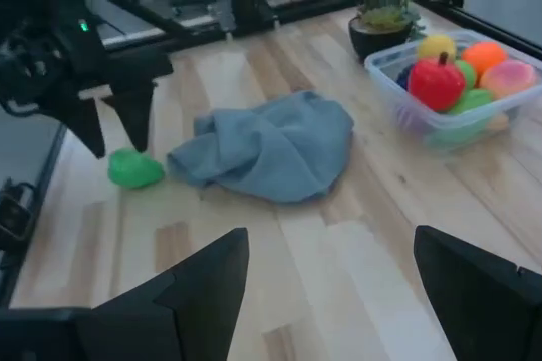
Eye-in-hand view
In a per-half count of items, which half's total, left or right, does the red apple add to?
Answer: Right
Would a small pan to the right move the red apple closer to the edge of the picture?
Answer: No
